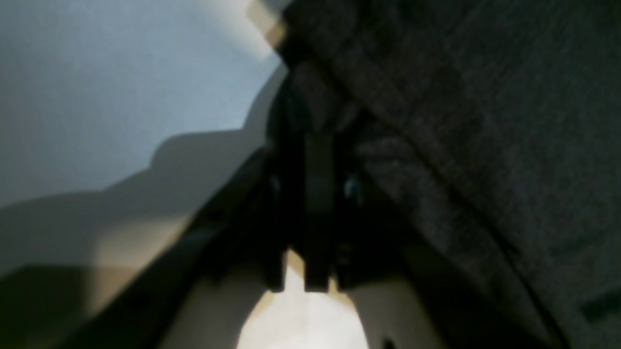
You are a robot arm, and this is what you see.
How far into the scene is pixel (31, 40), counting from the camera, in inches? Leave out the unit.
3.4

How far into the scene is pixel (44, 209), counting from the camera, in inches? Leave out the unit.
3.6

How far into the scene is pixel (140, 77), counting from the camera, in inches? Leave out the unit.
3.9

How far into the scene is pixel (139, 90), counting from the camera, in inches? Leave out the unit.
3.9

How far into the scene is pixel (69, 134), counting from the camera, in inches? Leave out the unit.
3.6

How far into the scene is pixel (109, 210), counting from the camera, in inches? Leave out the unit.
3.8

